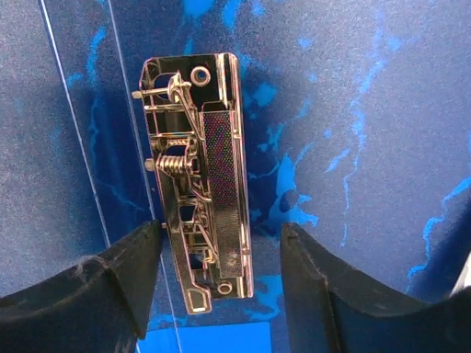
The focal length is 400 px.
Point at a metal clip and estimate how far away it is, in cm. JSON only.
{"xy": [189, 85], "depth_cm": 11.7}
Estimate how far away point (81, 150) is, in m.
0.14
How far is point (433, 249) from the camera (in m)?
0.16
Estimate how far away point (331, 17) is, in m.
0.12
